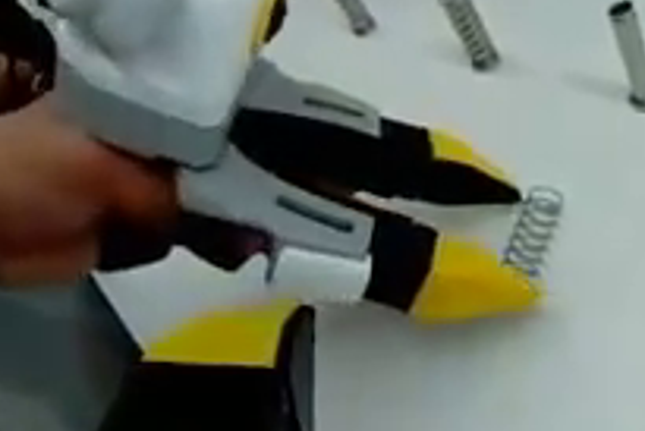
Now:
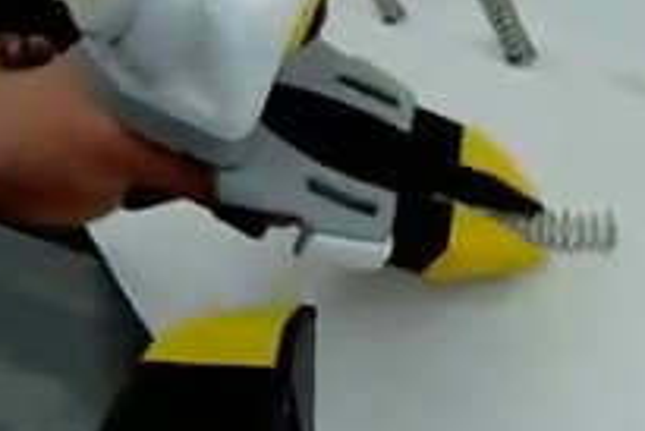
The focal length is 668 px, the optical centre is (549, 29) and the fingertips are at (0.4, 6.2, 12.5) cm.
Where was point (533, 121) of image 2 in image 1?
[499, 122]
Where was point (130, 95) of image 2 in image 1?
[102, 89]
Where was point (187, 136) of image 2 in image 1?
[159, 132]
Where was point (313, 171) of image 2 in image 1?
[284, 191]
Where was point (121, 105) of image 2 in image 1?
[93, 106]
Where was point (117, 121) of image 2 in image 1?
[90, 132]
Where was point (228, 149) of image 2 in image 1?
[199, 143]
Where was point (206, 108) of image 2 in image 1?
[176, 90]
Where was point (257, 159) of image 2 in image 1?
[228, 167]
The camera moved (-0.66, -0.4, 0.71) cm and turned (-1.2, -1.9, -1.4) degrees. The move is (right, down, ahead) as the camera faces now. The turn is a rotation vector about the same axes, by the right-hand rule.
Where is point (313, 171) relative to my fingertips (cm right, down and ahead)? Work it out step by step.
In image 1: (284, 191)
Lens distortion: too large to triangulate
Depth: about 21.9 cm
Right of the camera: about -8.2 cm
Down from the camera: about 5.0 cm
From the fingertips = (right, down, depth) - fingertips = (-8.2, 5.0, 21.9) - (0.4, 6.2, 12.5) = (-8.6, -1.2, 9.4) cm
Would the fingertips close on that exact spot? no
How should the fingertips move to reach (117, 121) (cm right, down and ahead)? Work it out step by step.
In image 1: (90, 132)
Lens distortion: too large to triangulate
Depth: about 18.3 cm
Right of the camera: about -14.0 cm
Down from the camera: about 3.0 cm
From the fingertips = (right, down, depth) - fingertips = (-14.0, 3.0, 18.3) - (0.4, 6.2, 12.5) = (-14.4, -3.2, 5.8) cm
Would the fingertips close on that exact spot? no
